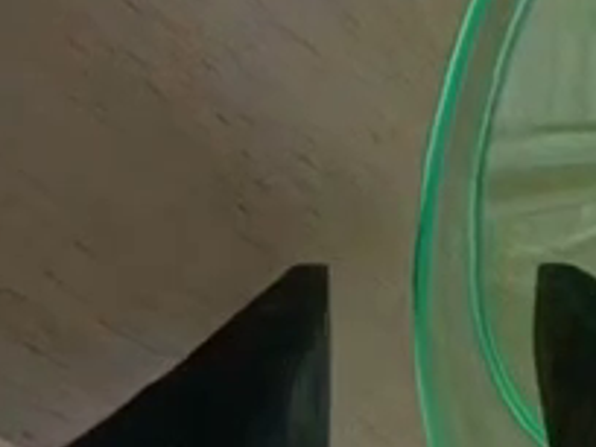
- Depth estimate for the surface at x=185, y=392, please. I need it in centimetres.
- I'd estimate 7.3 cm.
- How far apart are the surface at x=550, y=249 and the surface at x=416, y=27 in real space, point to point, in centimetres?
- Best guess: 4.2 cm.
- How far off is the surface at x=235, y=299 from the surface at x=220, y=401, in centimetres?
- It's about 3.9 cm.
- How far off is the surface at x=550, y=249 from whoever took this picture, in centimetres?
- That's 13.3 cm.
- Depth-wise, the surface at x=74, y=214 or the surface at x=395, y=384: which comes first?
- I'd say the surface at x=74, y=214.
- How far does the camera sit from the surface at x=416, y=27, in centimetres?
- 10.9 cm or so.
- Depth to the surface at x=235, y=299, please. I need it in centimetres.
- It's about 11.1 cm away.
